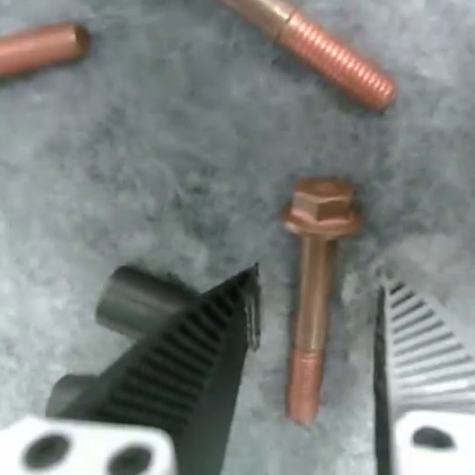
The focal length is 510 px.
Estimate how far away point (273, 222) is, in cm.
13.9
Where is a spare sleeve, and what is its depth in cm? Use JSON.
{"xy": [135, 297], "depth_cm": 14.2}
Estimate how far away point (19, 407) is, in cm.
17.8
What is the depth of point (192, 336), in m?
0.106
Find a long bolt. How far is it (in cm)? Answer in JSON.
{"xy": [266, 18], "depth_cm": 11.6}
